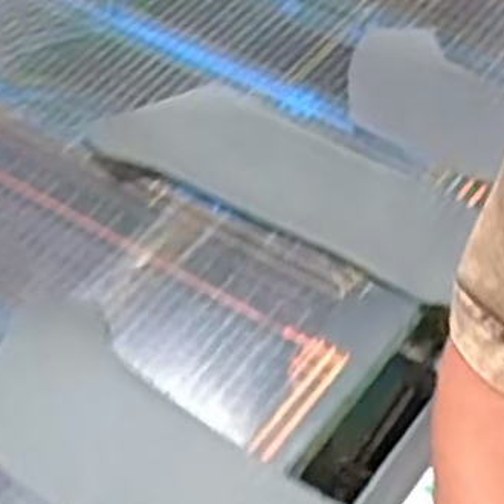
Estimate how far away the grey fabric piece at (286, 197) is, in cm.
75.7
